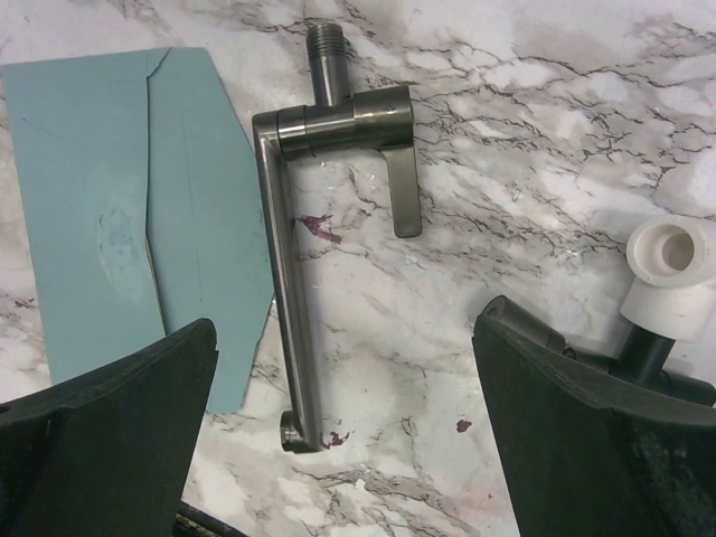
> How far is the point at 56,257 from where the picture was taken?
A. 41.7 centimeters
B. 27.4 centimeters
B
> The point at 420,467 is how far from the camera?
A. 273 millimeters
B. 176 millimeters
A
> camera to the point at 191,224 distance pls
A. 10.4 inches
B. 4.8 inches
A
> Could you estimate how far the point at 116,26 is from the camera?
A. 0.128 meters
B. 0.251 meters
B
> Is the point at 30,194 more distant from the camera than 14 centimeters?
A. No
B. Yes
B
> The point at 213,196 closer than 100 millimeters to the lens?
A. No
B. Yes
A
